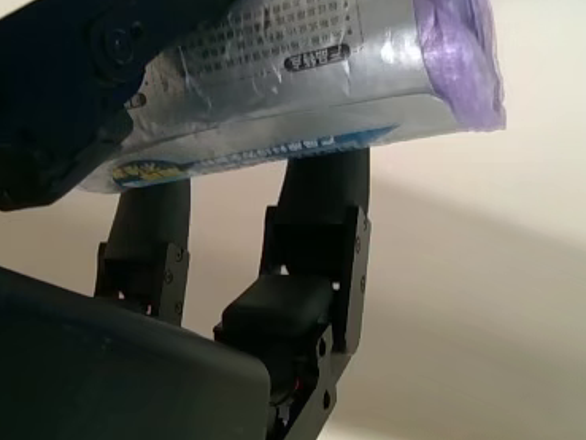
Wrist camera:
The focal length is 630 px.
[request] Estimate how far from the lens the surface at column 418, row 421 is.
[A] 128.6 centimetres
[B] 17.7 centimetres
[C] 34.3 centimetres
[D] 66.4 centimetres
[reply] D
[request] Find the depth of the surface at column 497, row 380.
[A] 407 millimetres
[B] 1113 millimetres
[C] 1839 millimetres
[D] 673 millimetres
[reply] D
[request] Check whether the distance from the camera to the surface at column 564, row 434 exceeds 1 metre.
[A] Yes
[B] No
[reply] B
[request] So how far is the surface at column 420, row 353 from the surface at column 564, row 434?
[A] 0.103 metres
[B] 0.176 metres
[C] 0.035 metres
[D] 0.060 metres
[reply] B
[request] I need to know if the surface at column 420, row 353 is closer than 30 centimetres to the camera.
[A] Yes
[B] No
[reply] B
